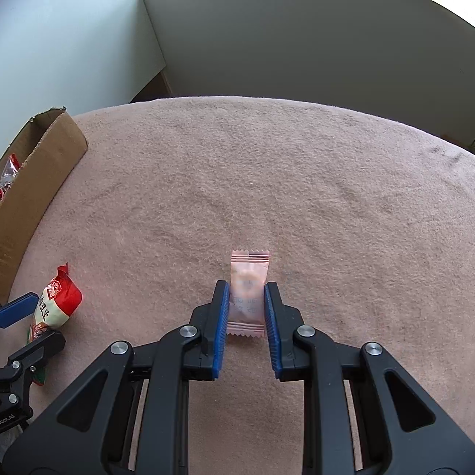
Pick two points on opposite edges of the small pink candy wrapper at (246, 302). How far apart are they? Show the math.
Real size ≈ 4.8 cm
Edge pixels: (245, 336), (250, 253)
Size in the image = √((250 − 245)² + (336 − 253)²) = 83 px
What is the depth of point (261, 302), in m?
0.12
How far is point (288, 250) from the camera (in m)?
0.14
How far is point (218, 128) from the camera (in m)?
0.19
